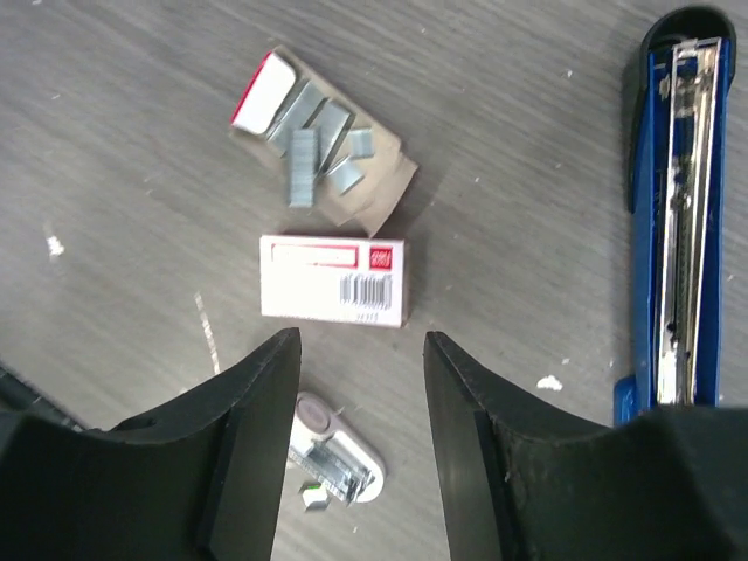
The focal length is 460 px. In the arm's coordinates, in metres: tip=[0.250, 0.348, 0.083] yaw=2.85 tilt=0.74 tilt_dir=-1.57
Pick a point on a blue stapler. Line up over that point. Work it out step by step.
Blue stapler: pixel (686, 57)
Spot straight below the gripper: (394, 305)
Gap right in the image ≈ 0.098 m
Gap up in the image ≈ 0.090 m
Image right, in the arm's axes = (cos(yaw), sin(yaw)) = (cos(2.85), sin(2.85)) = (-0.958, 0.287)
Image up, in the arm's axes = (-sin(yaw), cos(yaw)) = (-0.287, -0.958)
Move = gap right × image right + gap up × image up = 0.098 × (-0.958, 0.287) + 0.090 × (-0.287, -0.958) = (-0.120, -0.058) m
Goal = tip + move = (0.250, 0.348) + (-0.120, -0.058) = (0.130, 0.290) m
Length of the move = √((-0.120)² + (-0.058)²) = 0.133 m
Lined up already (within 0.02 m)? 0.133 ≥ 0.02, so no
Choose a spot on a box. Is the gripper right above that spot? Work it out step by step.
Box: pixel (325, 279)
Spot straight below the gripper: (394, 305)
Gap right in the image ≈ -0.032 m
Gap up in the image ≈ 0.010 m
Image right, in the arm's axes = (cos(yaw), sin(yaw)) = (cos(2.85), sin(2.85)) = (-0.958, 0.287)
Image up, in the arm's axes = (-sin(yaw), cos(yaw)) = (-0.287, -0.958)
Move = gap right × image right + gap up × image up = -0.032 × (-0.958, 0.287) + 0.010 × (-0.287, -0.958) = (0.028, -0.019) m
Goal = tip + move = (0.250, 0.348) + (0.028, -0.019) = (0.278, 0.329) m
Length of the move = √(0.028² + (-0.019)²) = 0.034 m
Lined up (within 0.02 m)? 0.034 ≥ 0.02, so no
